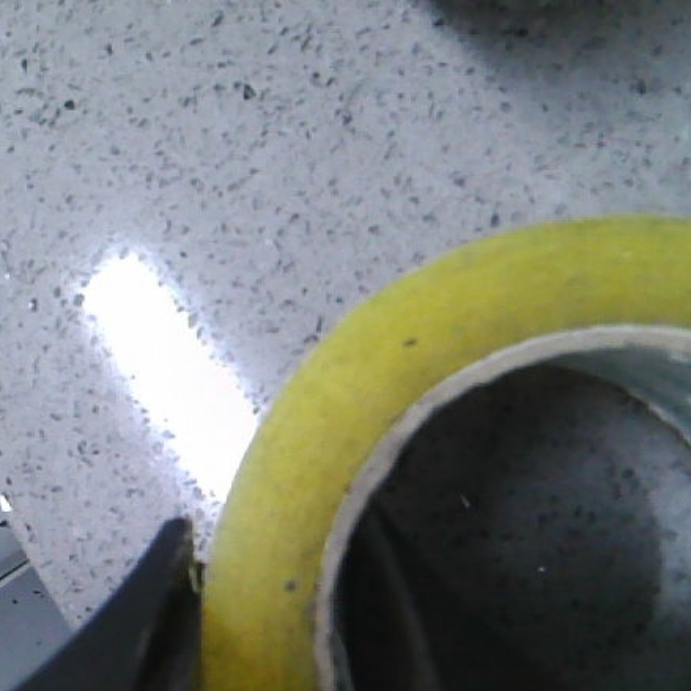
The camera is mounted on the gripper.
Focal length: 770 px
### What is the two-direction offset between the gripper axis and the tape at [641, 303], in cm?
4.9 cm right, 4.0 cm up

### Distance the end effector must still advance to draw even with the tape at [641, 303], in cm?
Around 0.6 cm

